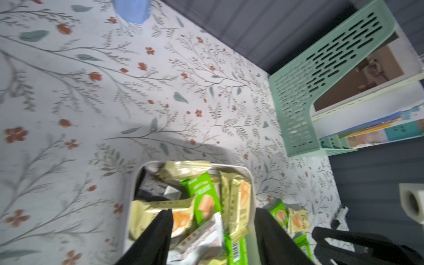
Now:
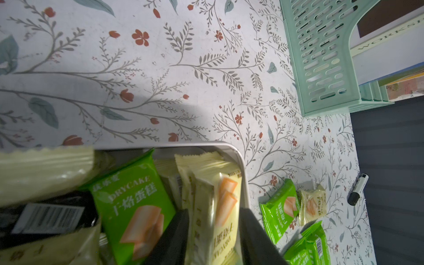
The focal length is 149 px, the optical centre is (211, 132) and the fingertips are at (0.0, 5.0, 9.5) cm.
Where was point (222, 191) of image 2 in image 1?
[242, 189]
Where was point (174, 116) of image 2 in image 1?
[212, 152]
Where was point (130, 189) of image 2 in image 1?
[201, 185]
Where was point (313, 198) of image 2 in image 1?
[298, 215]
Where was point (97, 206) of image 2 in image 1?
[190, 190]
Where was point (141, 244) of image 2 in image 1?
[205, 212]
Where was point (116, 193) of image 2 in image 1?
[196, 186]
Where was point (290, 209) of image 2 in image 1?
[280, 218]
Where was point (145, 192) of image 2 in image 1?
[206, 188]
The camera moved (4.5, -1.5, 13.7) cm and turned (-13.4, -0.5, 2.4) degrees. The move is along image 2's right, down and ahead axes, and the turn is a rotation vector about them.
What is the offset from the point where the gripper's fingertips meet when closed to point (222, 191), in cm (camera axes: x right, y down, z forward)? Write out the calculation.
Match in image 1: (242, 189)
Lens distortion: small, but non-square pixels can throw off triangulation
Estimated depth ≈ 10.0 cm
Right of the camera ≈ 0.7 cm
Down from the camera ≈ 3.7 cm
From the fingertips = (right, down, depth) - fingertips = (0.7, 3.7, 10.0) - (0.0, 5.0, 9.5) = (0.7, -1.3, 0.5) cm
If I closed now, would that point be between the fingertips? maybe
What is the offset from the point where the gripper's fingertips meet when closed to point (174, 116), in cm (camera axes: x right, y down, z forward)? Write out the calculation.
Match in image 1: (212, 152)
Lens distortion: small
With the camera's turn undone = (212, 152) rotated by (13.4, 0.5, -2.4) degrees = (213, 117)
Shift in x = 213 - 174 = 39 px
Pixels from centre = 213 - 211 = 2 px
Depth = (focal length × move right - pixels from centre × move ahead) / shift = (149 × 4.5 - 2 × 13.7) / 39 = (670.5 - 27.4) / 39 = 643.1 / 39 = 16.5 cm
Right of the camera = (x - centre x) × depth / focal length = (174 - 211) × 16.5 / 149 = -4.1 cm
Down from the camera = (y - centre y) × depth / focal length = (116 - 132) × 16.5 / 149 = -1.8 cm
From the fingertips = (right, down, depth) - fingertips = (-4.1, -1.8, 16.5) - (0.0, 5.0, 9.5) = (-4.1, -6.8, 7.0) cm
If I closed now, would that point be between the fingertips? no
